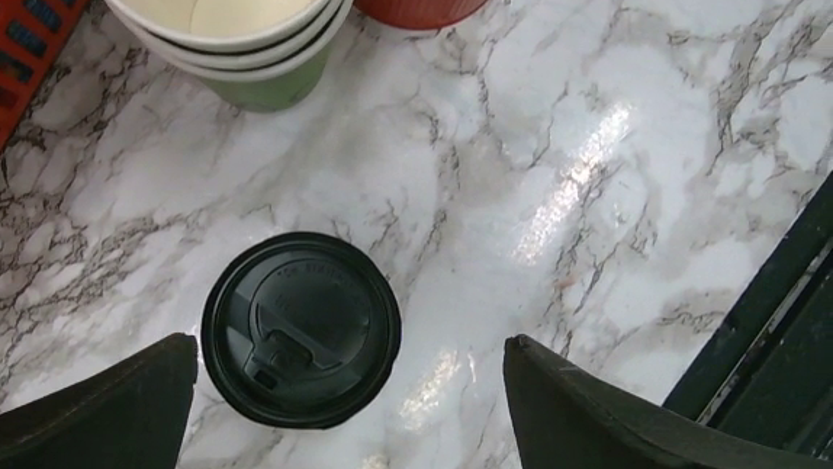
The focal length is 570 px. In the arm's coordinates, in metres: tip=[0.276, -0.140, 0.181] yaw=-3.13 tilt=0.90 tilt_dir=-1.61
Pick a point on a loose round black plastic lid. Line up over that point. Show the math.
Loose round black plastic lid: at (301, 330)
Going straight down, the gripper lands at: (342, 322)
Offset right in the image ≈ -0.020 m
Offset up in the image ≈ -0.004 m
Image right, in the arm's axes = (cos(yaw), sin(yaw)) = (cos(-3.13), sin(-3.13)) = (-1.000, -0.012)
Image up, in the arm's axes = (-sin(yaw), cos(yaw)) = (0.012, -1.000)
Move = offset right * image right + offset up * image up = -0.020 * (-1.000, -0.012) + (-0.004) * (0.012, -1.000) = (0.020, 0.004) m
Target = tip + move = (0.276, -0.140) + (0.020, 0.004) = (0.296, -0.136) m
Distance to move = sqrt(0.020^2 + 0.004^2) = 0.02040 m
Already lined up (within 0.02 m)? 0.02040 >= 0.02, so no
